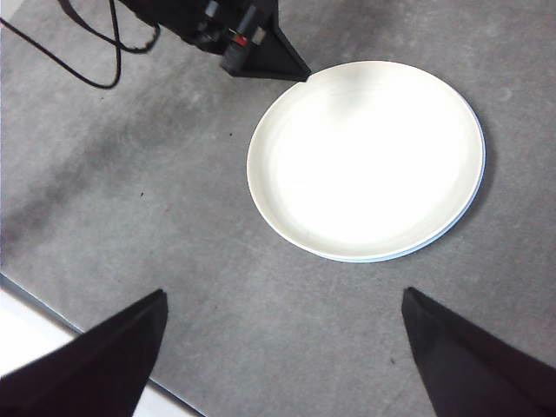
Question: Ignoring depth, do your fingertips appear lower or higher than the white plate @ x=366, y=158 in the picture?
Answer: lower

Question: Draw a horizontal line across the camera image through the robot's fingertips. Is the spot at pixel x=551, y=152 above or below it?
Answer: above

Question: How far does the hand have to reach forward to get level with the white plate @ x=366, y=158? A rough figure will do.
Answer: 10 in

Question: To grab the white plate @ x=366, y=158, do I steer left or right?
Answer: right

